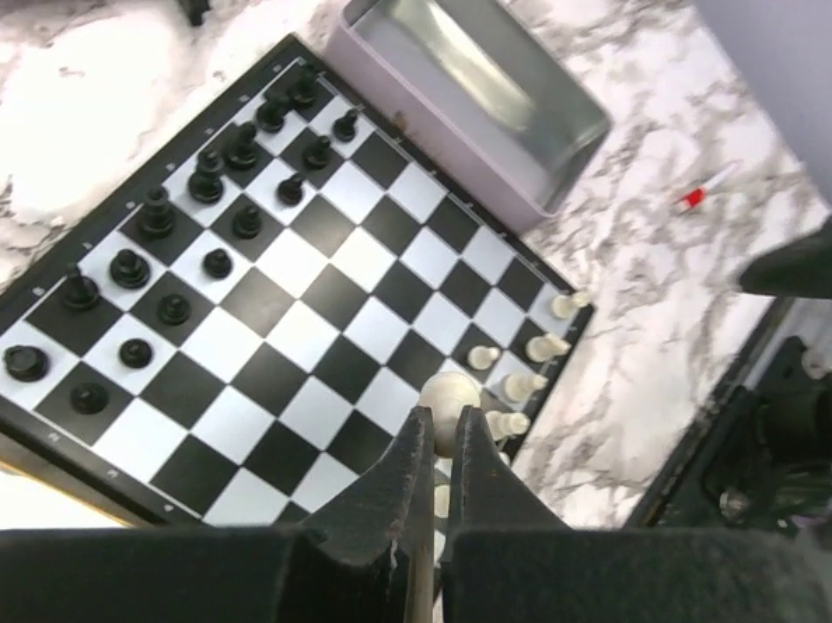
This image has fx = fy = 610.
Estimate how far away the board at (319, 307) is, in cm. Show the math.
Real span: about 27.7 cm
Edge pixels: (112, 498), (454, 184)
Apparent span = sqrt((454 - 112)^2 + (498 - 184)^2) = 464 px
Distance from the camera = focal length * real span / apparent span = 610 * 27.7 / 464 = 36.4 cm
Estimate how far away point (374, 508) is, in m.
0.08
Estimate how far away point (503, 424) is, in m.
0.37
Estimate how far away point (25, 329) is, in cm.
29.2
